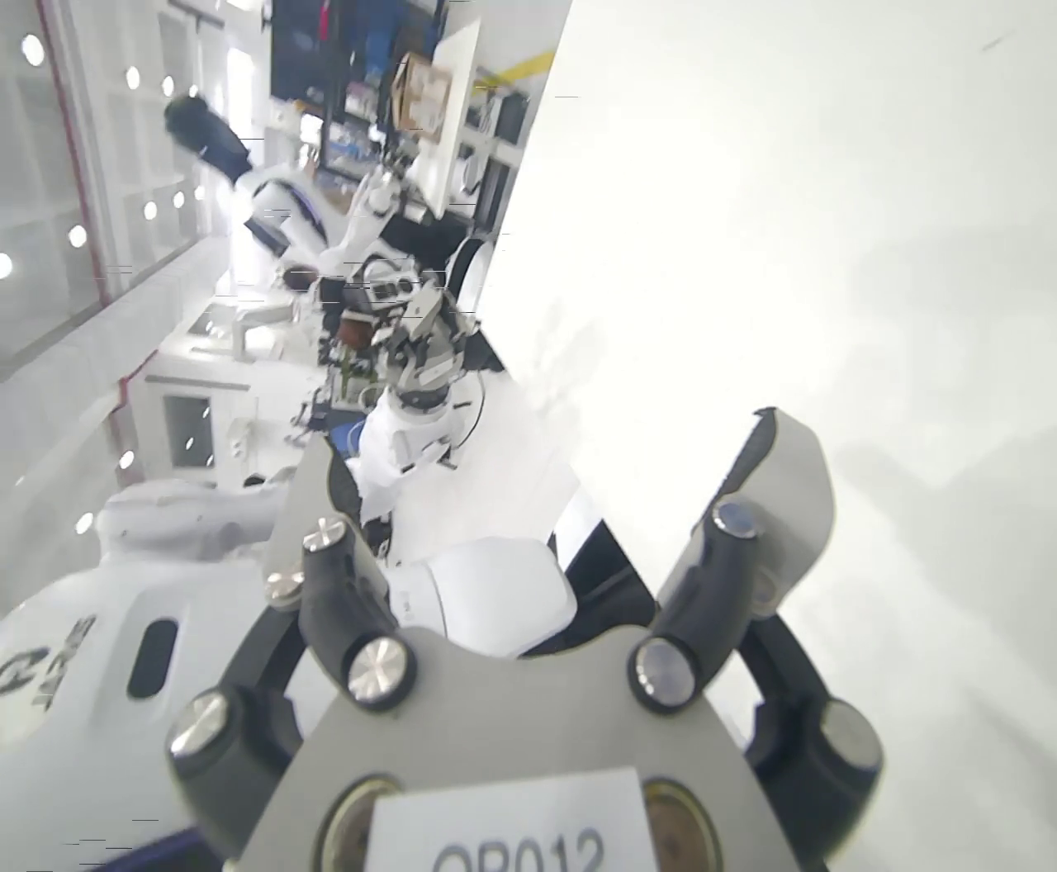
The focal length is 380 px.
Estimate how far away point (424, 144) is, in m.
1.684
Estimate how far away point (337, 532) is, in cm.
8.3
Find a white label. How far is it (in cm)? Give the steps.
Position in the image: (512, 826)
Endpoints: (372, 819), (647, 819)
Size in pixels = 647 - 372 = 275 px
Real size ~ 3.2 cm
Depth = focal length * real size / size in pixels = 380 * 3.2 / 275 = 4.4 cm
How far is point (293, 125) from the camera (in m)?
4.036
